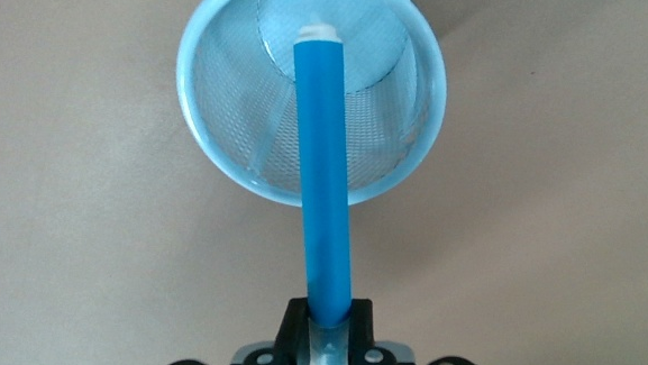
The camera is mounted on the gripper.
Query: How long does the blue marker measure from end to end?
Result: Approx. 100 millimetres
Query: Jaw opening for the blue marker?
Result: Approx. 14 millimetres
Query: Need depth of the blue marker from the camera.
Result: Approx. 130 millimetres
